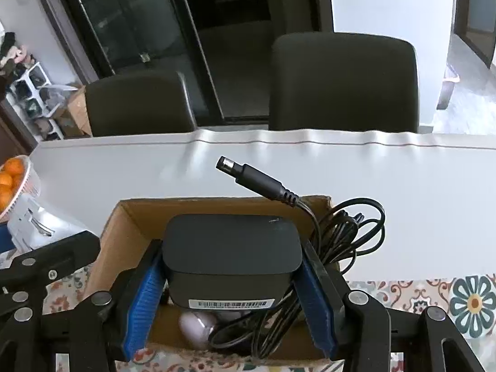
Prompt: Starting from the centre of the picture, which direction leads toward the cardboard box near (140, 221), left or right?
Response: Left.

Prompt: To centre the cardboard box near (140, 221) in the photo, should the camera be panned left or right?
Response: Left.

